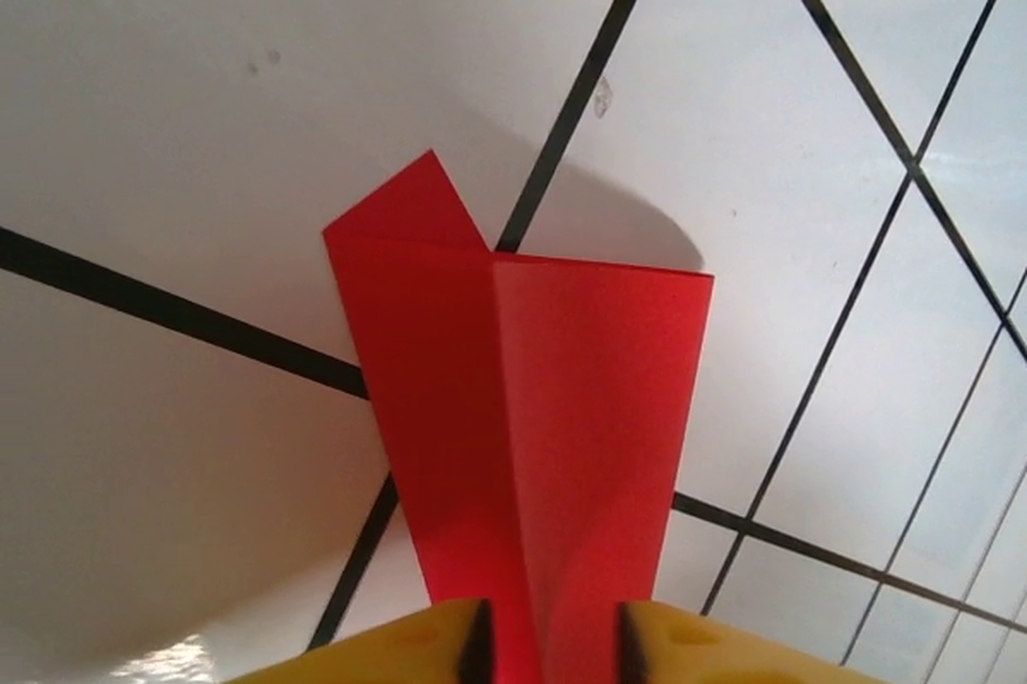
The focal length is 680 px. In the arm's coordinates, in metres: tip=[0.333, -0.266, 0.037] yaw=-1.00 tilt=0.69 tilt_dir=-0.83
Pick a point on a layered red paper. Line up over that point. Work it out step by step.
Layered red paper: pixel (531, 380)
Going straight down, the gripper lands at: (496, 580)
Error right in the image ≈ 0.005 m
Error up in the image ≈ 0.032 m
Image right, in the arm's axes = (cos(yaw), sin(yaw)) = (cos(-1.00), sin(-1.00)) = (0.540, -0.841)
Image up, in the arm's axes = (-sin(yaw), cos(yaw)) = (0.841, 0.540)
Move = error right × image right + error up × image up = 0.005 × (0.540, -0.841) + 0.032 × (0.841, 0.540) = (0.030, 0.013) m
Goal = tip + move = (0.333, -0.266) + (0.030, 0.013) = (0.363, -0.253) m
Length of the move = √(0.030² + 0.013²) = 0.033 m
Lined up before moving (within 0.02 m)? 0.033 ≥ 0.02, so no
